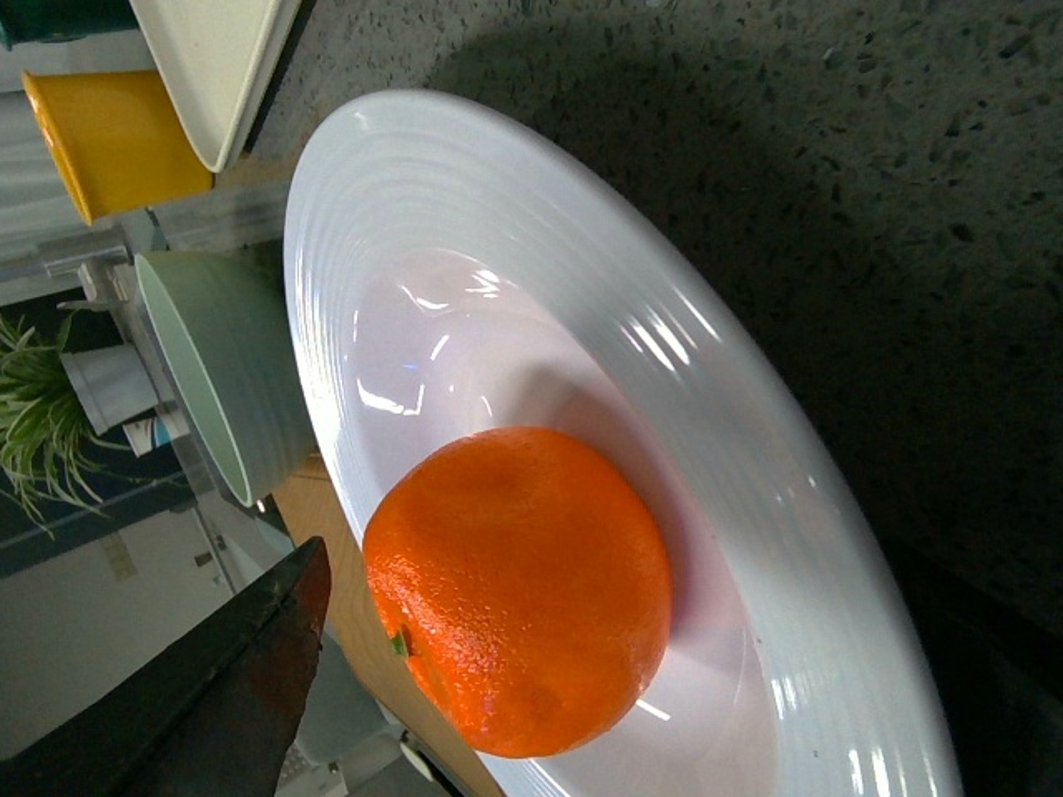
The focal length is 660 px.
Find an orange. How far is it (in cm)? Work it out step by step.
Location: (519, 573)
Opposite edges: (445, 446), (607, 728)
Apparent size = √((607 − 445)² + (728 − 446)²) = 325 px
Actual size ≈ 6.7 cm
Depth = focal length × actual size / apparent size = 660 × 6.7 / 325 = 13.6 cm
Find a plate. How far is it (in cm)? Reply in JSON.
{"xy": [477, 286], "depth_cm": 15.1}
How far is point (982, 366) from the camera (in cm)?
8.6
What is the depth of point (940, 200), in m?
0.08
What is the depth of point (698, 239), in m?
0.12
